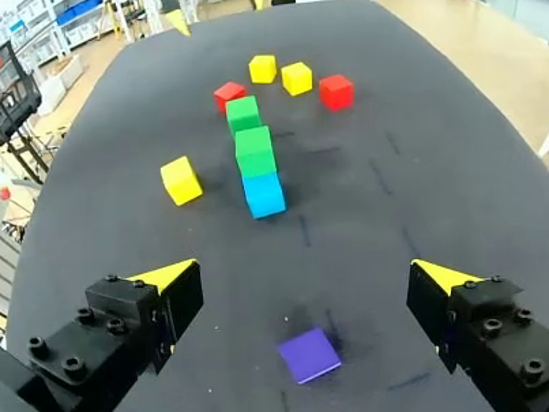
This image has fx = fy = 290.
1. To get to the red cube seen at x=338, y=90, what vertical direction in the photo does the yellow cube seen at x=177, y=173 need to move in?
Up.
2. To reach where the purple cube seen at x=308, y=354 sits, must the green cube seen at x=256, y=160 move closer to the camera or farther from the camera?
Closer.
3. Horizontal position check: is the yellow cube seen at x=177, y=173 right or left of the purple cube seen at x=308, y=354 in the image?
Left.
